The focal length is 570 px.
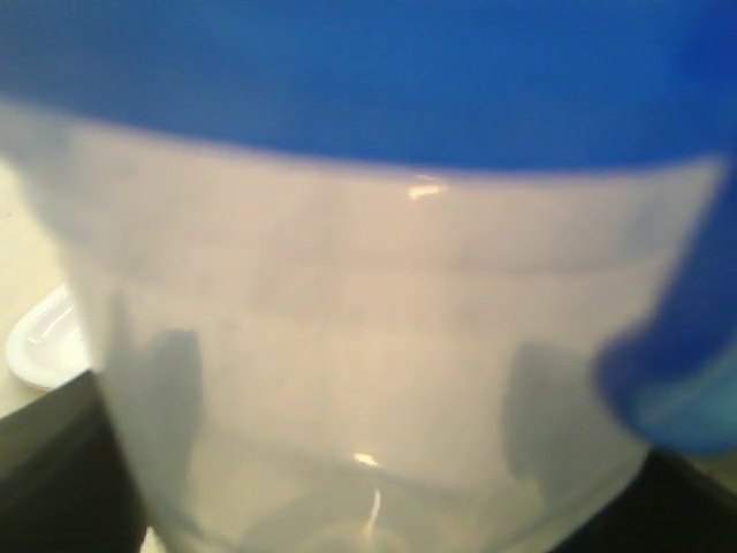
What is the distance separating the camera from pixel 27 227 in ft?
1.06

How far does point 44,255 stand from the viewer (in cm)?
30.1

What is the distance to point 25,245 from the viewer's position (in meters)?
0.31

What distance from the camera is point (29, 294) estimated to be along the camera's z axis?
0.897 ft

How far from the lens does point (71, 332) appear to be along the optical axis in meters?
0.25

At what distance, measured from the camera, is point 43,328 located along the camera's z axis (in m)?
0.25
